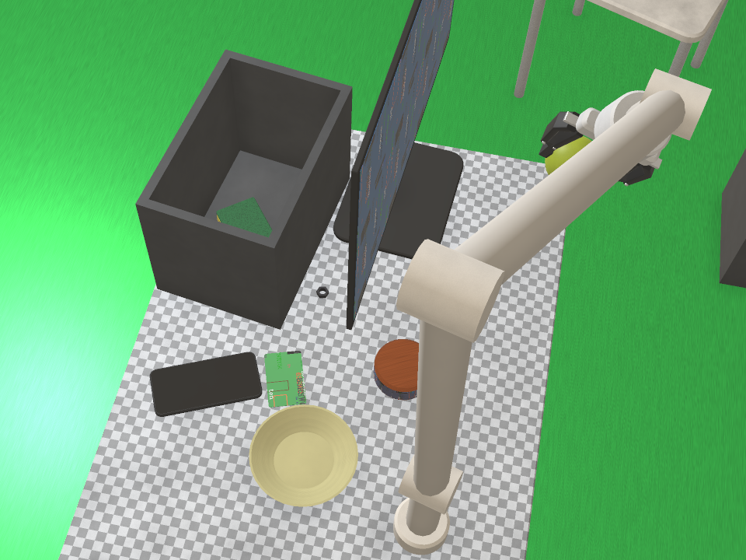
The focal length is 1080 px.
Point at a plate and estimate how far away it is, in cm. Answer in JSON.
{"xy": [303, 455], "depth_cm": 149.5}
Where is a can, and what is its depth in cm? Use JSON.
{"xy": [397, 369], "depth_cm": 153.5}
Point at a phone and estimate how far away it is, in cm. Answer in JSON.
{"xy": [205, 384], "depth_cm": 154.1}
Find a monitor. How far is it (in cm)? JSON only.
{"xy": [391, 155], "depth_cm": 146.1}
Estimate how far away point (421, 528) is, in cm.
138.5
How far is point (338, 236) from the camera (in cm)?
168.3
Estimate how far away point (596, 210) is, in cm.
283.3
